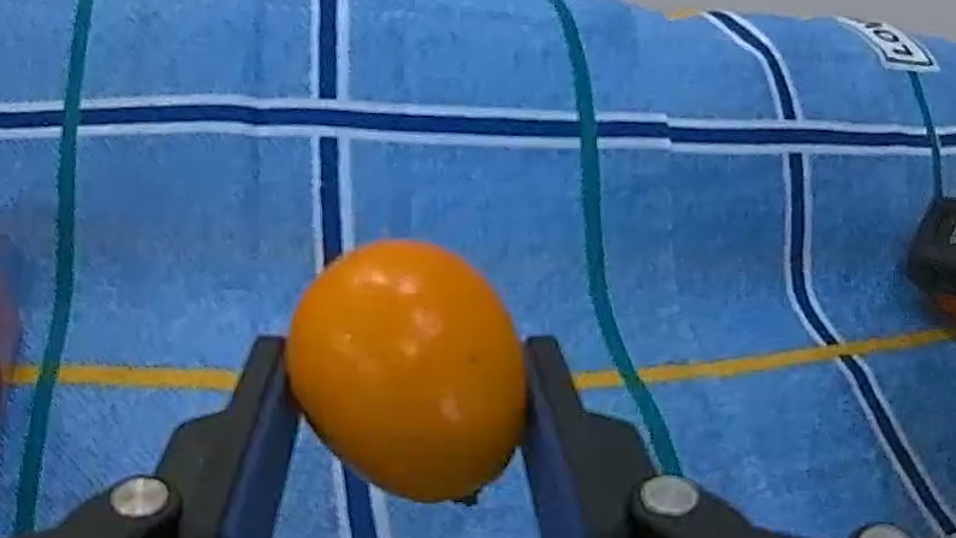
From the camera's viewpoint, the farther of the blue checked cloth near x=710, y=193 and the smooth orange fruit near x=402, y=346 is the blue checked cloth.
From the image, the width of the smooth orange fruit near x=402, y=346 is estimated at 33 millimeters.
